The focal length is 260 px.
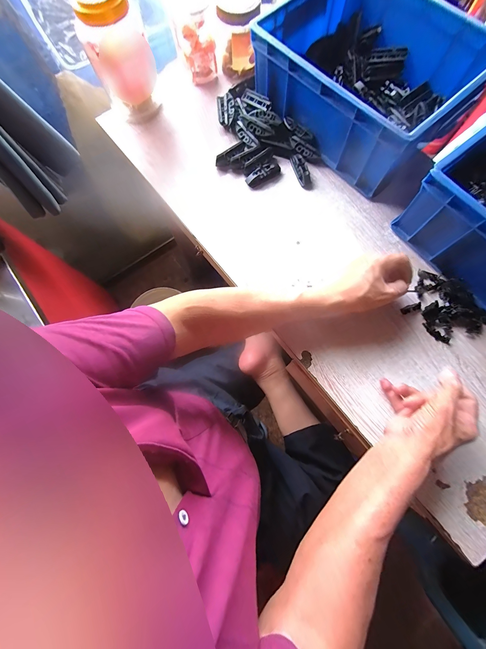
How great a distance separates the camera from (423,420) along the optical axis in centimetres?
30.8

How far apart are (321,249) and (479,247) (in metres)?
0.243

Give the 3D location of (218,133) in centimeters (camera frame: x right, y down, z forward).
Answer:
(-5.2, -39.6, 53.1)

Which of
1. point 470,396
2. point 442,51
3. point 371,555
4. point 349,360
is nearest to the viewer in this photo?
point 371,555

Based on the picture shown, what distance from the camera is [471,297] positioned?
420mm

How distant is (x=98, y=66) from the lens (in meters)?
0.473

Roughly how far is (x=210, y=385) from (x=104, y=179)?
0.976m

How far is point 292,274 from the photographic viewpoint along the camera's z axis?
0.446m

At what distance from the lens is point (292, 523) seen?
0.469m

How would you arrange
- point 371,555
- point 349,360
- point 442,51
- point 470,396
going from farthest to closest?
point 442,51 → point 349,360 → point 470,396 → point 371,555

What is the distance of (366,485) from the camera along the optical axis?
1.002 ft

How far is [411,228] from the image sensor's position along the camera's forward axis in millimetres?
431

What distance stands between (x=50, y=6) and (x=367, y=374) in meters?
1.638

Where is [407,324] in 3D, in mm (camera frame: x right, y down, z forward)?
(272, 0, 421)

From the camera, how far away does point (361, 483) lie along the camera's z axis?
1.027ft

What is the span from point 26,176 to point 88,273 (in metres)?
0.802

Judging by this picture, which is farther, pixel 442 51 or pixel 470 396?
pixel 442 51

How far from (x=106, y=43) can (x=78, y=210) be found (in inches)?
31.70

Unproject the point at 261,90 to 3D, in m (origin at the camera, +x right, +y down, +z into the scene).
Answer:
(0.036, -0.453, 0.494)

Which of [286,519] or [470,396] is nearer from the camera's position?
[470,396]

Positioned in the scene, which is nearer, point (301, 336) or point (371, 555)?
point (371, 555)

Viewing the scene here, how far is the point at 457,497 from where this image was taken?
0.356 m

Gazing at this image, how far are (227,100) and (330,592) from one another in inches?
30.23
